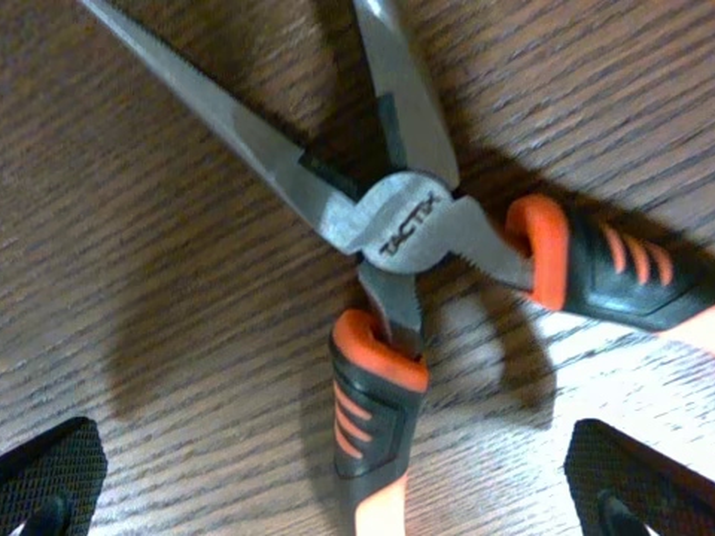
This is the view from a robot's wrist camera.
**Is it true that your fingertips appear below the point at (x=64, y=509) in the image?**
No.

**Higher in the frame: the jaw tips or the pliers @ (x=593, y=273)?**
The pliers @ (x=593, y=273).

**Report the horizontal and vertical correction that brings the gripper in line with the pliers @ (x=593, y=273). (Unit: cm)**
Right 4.0 cm, then up 3.9 cm.

